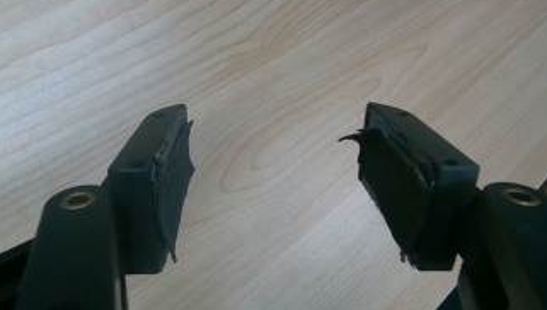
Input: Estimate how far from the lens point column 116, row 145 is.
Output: The depth of point column 116, row 145 is 18.3 centimetres.
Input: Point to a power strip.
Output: I can't tell, because I don't see any power strip.
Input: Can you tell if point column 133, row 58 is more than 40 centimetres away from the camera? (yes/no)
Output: no
